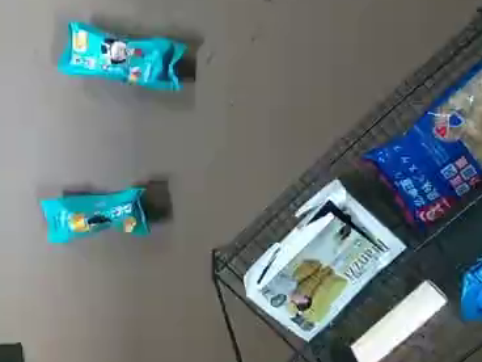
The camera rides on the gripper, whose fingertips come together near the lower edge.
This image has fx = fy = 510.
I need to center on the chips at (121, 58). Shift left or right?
left
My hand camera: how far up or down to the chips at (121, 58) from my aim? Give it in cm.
up 12.7
